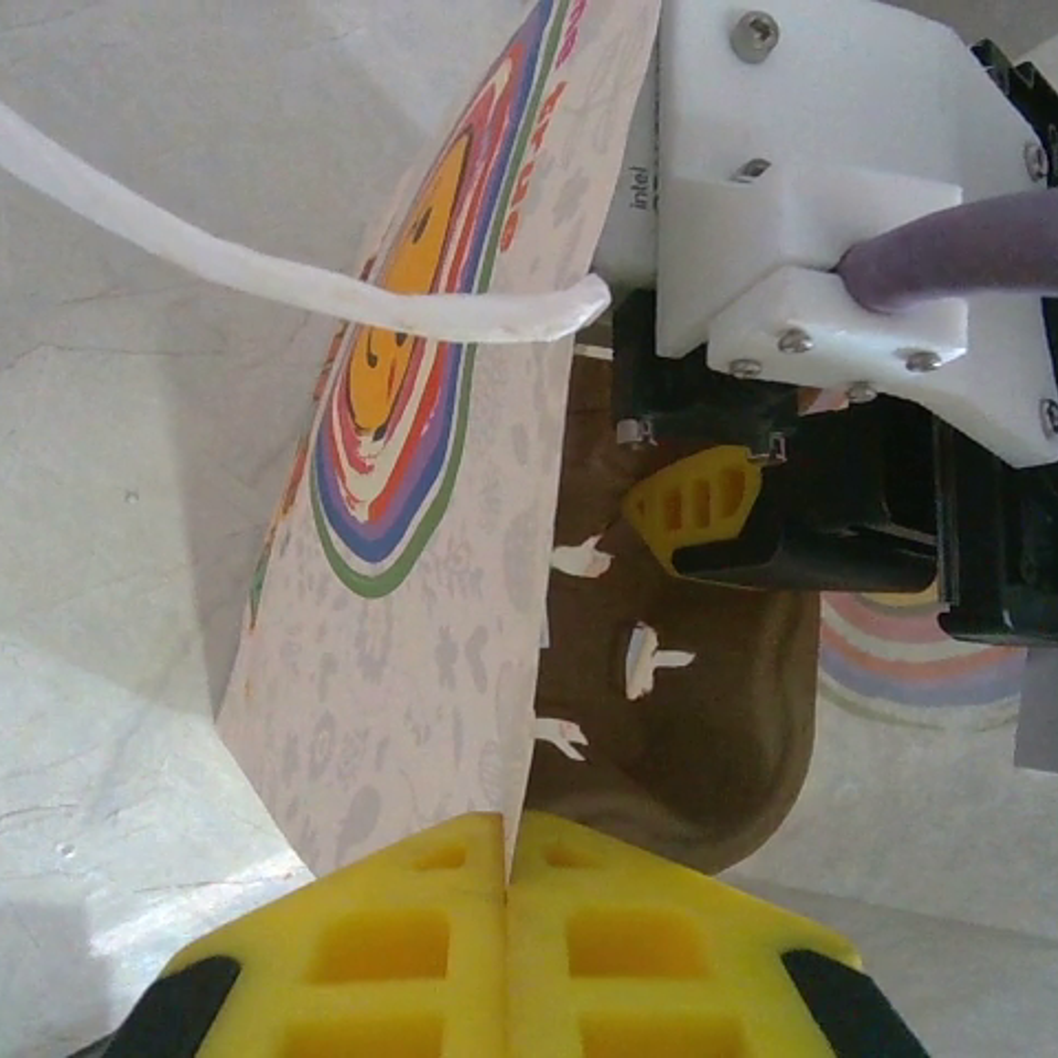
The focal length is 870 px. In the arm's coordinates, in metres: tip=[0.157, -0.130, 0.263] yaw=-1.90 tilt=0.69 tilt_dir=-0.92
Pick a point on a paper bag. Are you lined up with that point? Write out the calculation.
Paper bag: at (397, 618)
Going straight down, the gripper lands at: (407, 804)
Offset right in the image ~ 0.002 m
Offset up in the image ~ 0.026 m
Image right, in the arm's axes = (cos(yaw), sin(yaw)) = (cos(-1.90), sin(-1.90)) = (-0.323, -0.946)
Image up, in the arm's axes = (-sin(yaw), cos(yaw)) = (0.946, -0.323)
Move = offset right * image right + offset up * image up = 0.002 * (-0.323, -0.946) + 0.026 * (0.946, -0.323) = (0.024, -0.010) m
Goal = tip + move = (0.157, -0.130) + (0.024, -0.010) = (0.181, -0.140) m
Length of the move = sqrt(0.024**2 + (-0.010)**2) = 0.026 m
Lined up (within 0.02 m)? 0.026 >= 0.02, so no
